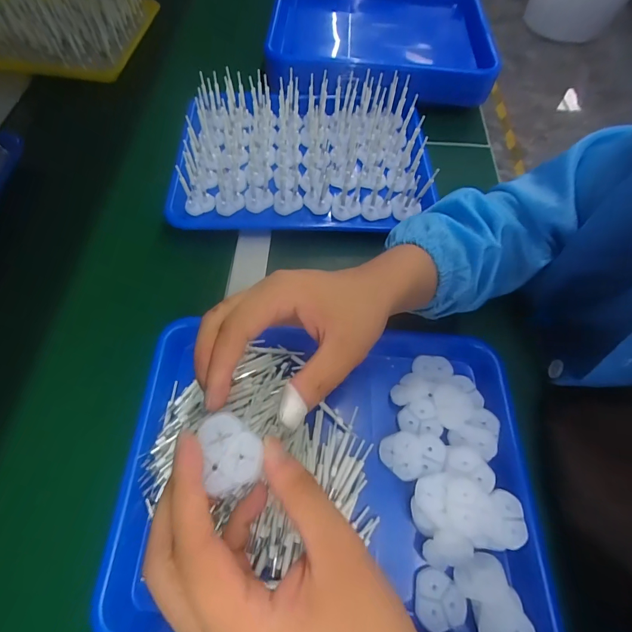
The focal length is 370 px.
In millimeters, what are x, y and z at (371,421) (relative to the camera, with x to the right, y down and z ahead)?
(49, 95, 371)

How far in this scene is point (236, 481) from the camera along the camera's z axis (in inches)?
7.80

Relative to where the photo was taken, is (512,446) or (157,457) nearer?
(157,457)

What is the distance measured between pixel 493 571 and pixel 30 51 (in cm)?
88.4

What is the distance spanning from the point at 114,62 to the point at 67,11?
11.4 cm

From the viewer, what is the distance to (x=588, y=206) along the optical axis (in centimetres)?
30.4

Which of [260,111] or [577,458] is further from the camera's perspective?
[260,111]

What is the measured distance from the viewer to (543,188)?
34.1cm

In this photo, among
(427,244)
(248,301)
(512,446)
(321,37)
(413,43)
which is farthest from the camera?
(413,43)

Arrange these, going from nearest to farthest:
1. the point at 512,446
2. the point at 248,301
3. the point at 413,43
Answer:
1. the point at 248,301
2. the point at 512,446
3. the point at 413,43

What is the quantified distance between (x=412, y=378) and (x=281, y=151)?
1.087 feet

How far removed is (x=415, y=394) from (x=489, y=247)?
14.6 cm

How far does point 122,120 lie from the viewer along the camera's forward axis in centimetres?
62.9

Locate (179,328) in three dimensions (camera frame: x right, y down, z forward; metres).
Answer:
(-0.137, 0.010, 0.364)

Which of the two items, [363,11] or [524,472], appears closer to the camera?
[524,472]

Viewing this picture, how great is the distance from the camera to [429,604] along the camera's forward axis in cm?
31.7

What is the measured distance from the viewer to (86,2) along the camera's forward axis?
1.776 ft

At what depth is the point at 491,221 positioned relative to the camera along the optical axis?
1.087 feet

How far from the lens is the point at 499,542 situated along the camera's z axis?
325 mm

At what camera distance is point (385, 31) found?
2.010 ft

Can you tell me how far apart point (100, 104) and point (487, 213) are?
650 mm

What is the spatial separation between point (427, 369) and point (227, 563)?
0.268 m

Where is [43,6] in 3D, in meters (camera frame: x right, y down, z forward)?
(-0.441, -0.500, 0.507)
